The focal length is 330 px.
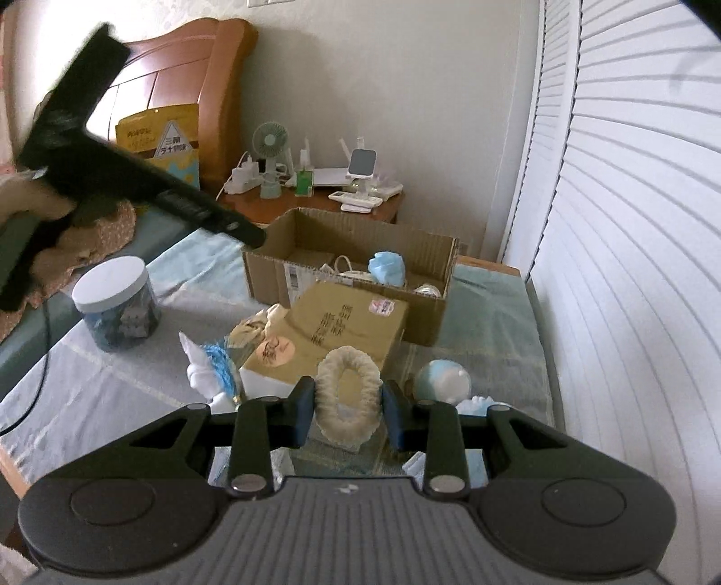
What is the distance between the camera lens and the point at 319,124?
3.093 feet

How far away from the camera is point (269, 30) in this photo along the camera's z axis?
780mm

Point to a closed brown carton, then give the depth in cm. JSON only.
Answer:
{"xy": [334, 324], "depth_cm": 27.1}

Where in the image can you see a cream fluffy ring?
(346, 396)

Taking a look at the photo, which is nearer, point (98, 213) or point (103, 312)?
point (98, 213)

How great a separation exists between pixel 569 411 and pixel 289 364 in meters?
0.267

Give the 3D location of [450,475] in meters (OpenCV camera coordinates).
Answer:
(0.020, 0.033, 0.059)

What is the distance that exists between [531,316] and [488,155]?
2.195 feet

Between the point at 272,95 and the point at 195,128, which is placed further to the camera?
the point at 272,95

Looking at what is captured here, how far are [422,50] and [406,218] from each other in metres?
0.546

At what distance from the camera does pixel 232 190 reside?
2.936ft

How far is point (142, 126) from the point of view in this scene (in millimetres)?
686

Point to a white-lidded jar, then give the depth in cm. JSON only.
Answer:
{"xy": [117, 304], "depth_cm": 28.9}

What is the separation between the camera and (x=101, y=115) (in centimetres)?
95.4

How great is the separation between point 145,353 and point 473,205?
3.119 feet

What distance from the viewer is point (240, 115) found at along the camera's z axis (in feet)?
2.945

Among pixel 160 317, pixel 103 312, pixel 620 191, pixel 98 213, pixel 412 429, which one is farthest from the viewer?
pixel 160 317

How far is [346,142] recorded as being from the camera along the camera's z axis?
0.955 m

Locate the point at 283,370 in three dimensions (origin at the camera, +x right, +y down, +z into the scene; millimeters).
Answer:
(-46, 43, 231)

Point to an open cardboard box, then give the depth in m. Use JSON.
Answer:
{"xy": [428, 311], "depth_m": 0.314}

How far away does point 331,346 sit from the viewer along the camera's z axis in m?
0.251

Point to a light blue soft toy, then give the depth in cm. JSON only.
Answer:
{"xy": [388, 268], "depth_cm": 35.6}
